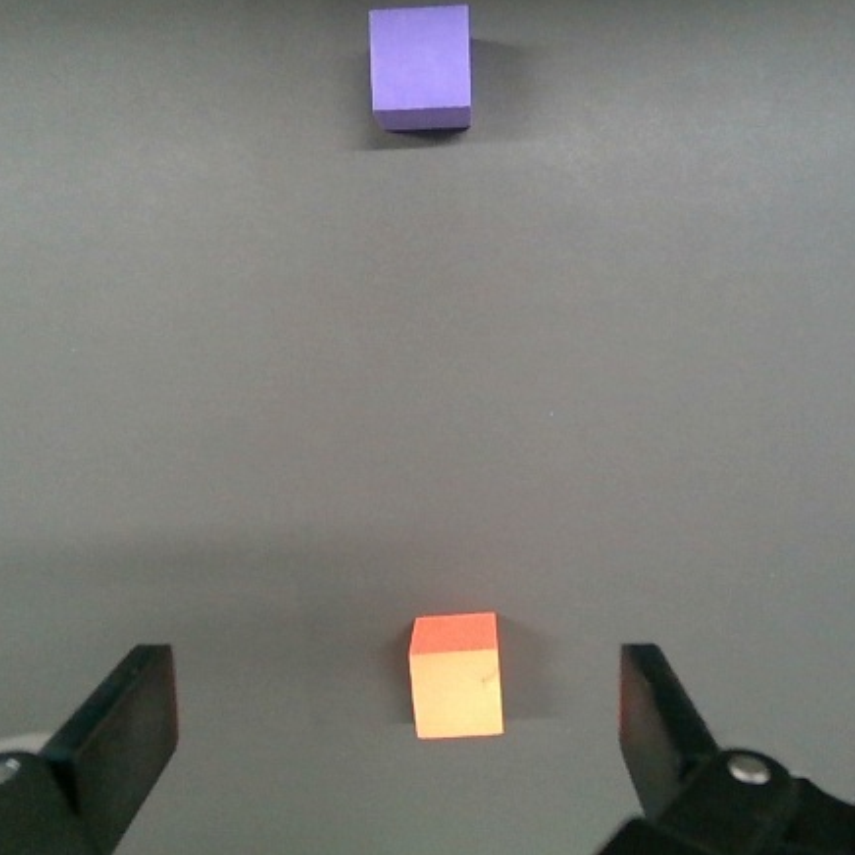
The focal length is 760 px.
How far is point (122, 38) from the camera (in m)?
0.529
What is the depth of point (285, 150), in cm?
53.2
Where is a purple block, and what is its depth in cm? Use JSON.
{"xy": [420, 46], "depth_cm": 46.3}
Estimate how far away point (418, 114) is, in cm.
48.5
